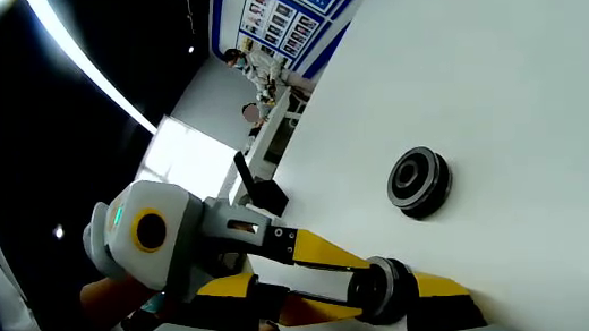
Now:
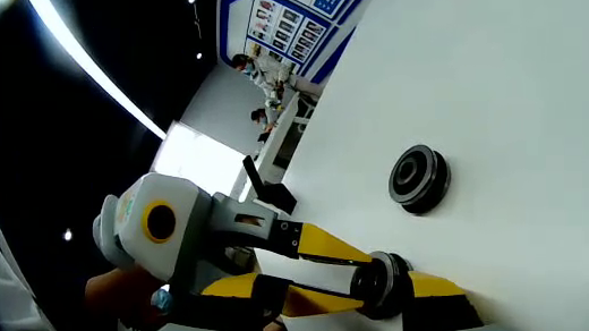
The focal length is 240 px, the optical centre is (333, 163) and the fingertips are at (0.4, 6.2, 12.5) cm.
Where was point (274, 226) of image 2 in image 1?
[268, 232]
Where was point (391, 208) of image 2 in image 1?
[390, 211]
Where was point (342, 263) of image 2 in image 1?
[339, 269]
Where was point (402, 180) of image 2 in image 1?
[402, 184]
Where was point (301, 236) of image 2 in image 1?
[296, 243]
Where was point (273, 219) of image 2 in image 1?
[267, 225]
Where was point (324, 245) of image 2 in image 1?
[320, 252]
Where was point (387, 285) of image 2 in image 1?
[387, 292]
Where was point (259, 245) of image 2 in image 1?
[253, 251]
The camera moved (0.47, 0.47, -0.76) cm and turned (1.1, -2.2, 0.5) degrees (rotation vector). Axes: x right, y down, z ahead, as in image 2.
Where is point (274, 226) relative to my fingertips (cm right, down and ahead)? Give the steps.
Same point in image 1: (268, 232)
Lens distortion: too large to triangulate
Depth ≈ 15.3 cm
Right of the camera ≈ -3.9 cm
Down from the camera ≈ 4.2 cm
From the fingertips = (right, down, depth) - fingertips = (-3.9, 4.2, 15.3) - (0.4, 6.2, 12.5) = (-4.3, -2.0, 2.8) cm
Would the fingertips close on that exact spot? no
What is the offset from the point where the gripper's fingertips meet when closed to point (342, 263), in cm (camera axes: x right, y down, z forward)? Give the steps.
Same point in image 1: (339, 269)
Lens distortion: too large to triangulate
Depth ≈ 14.0 cm
Right of the camera ≈ 0.6 cm
Down from the camera ≈ 6.2 cm
From the fingertips = (right, down, depth) - fingertips = (0.6, 6.2, 14.0) - (0.4, 6.2, 12.5) = (0.2, 0.0, 1.5) cm
Would the fingertips close on that exact spot? maybe
